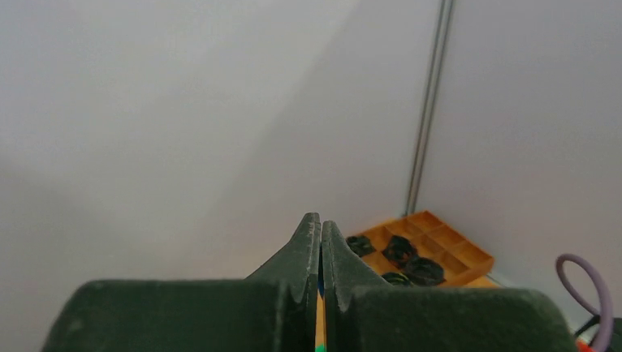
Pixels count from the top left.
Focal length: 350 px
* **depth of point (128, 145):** 57.7 centimeters.
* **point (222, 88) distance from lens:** 63.1 centimeters.
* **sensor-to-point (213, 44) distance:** 59.1 centimeters.
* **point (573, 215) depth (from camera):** 76.1 centimeters.
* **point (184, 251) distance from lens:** 72.2 centimeters.
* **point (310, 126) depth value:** 78.6 centimeters.
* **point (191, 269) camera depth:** 75.1 centimeters.
